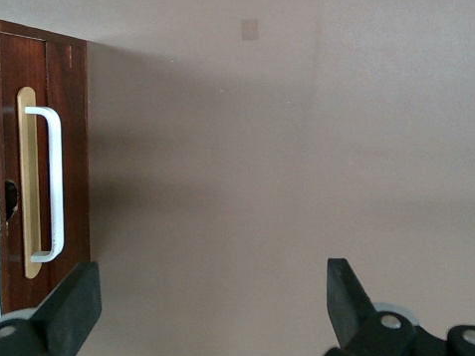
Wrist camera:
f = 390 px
What is the forward (approach-axis) distance from the jaw tips to the drawer at x=68, y=79?
1) 34.5 centimeters 2) 60.5 centimeters
Answer: 1)
How far is the drawer at x=68, y=79 displaced sideways from the gripper fingers?
1) 20.6 centimeters to the right 2) 20.6 centimeters to the left
Answer: 2)
